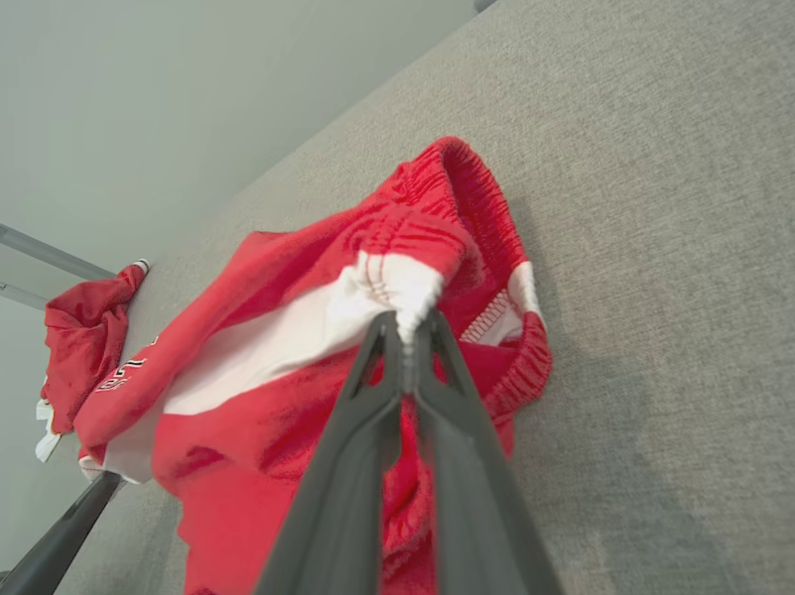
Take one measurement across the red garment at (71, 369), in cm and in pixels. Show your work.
True size ≈ 15.8 cm
Endpoints: (53, 431), (99, 279)
Size in the image = sqrt((99 - 53)^2 + (431 - 279)^2) = 159 px
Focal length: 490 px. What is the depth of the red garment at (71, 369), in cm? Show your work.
Distance = focal length * true size / size in the image = 490 * 15.8 / 159 = 48.7 cm
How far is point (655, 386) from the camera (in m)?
0.15
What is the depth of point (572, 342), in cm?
16.9
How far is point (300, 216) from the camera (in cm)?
34.3
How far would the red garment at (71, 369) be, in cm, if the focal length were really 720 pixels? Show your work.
Distance = focal length * true size / size in the image = 720 * 15.8 / 159 = 71.5 cm
